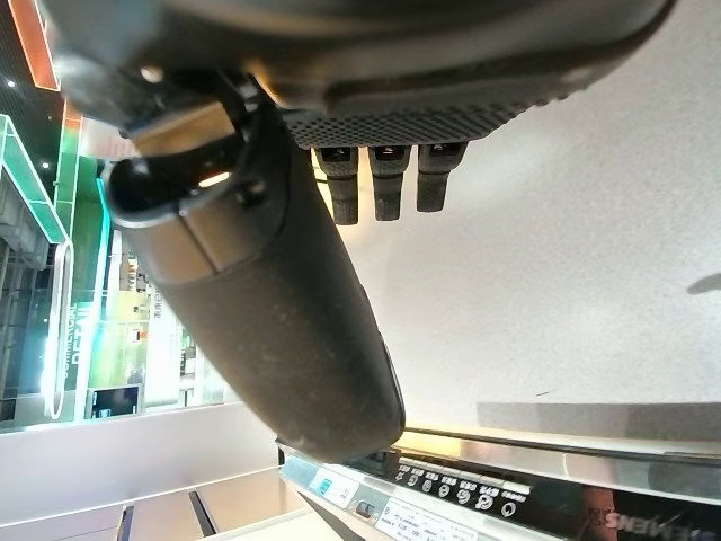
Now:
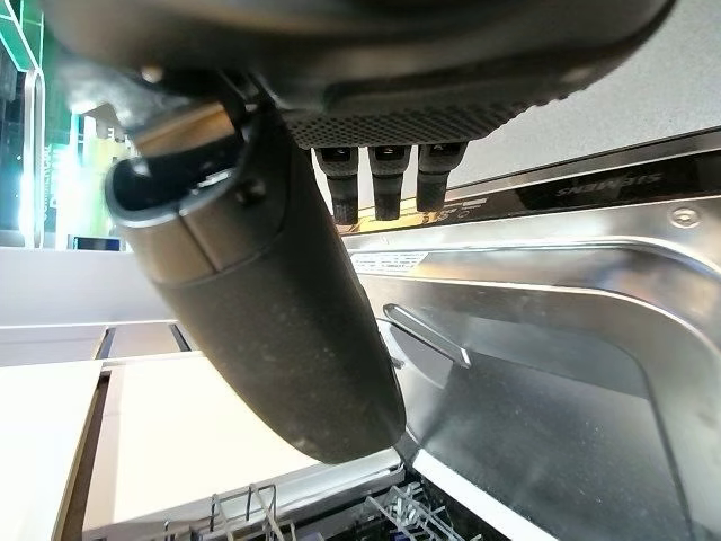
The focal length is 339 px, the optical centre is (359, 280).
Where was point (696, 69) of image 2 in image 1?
out of view
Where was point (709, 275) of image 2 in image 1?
out of view
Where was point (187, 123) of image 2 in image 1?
on the gripper
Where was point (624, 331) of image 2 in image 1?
out of view
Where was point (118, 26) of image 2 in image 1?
on the gripper
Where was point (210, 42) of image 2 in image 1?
on the gripper
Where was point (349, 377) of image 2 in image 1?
on the gripper
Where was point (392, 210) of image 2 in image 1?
on the gripper
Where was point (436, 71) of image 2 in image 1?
on the gripper
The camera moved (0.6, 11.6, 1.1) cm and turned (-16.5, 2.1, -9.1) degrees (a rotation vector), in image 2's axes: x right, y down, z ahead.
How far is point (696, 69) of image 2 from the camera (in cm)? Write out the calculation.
In image 1: out of view, so can't triangulate
Estimated depth ≈ 13.8 cm
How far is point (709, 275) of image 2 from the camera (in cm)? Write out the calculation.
In image 1: out of view, so can't triangulate
Estimated depth ≈ 10.0 cm
